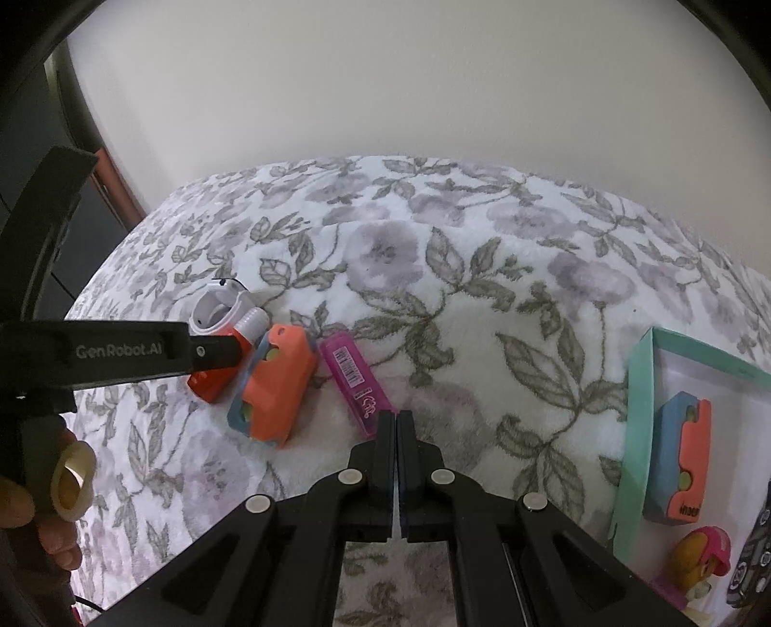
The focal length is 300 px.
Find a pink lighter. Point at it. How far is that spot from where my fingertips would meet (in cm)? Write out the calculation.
Where the fingertips would meet: pixel (392, 421), depth ≈ 12.9 cm
Pink lighter: pixel (362, 392), depth ≈ 15.2 cm
Forward = object depth - fingertip depth = 15.2 - 12.9 = 2.3 cm
Right of the fingertips ≈ -1.6 cm
Down from the fingertips ≈ -0.9 cm
Distance = √(forward² + right² + down²) = √(2.3² + (-1.6)² + (-0.9)²) = 2.9 cm
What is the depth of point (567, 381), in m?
0.14
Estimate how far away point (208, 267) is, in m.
0.27
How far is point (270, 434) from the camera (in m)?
0.14
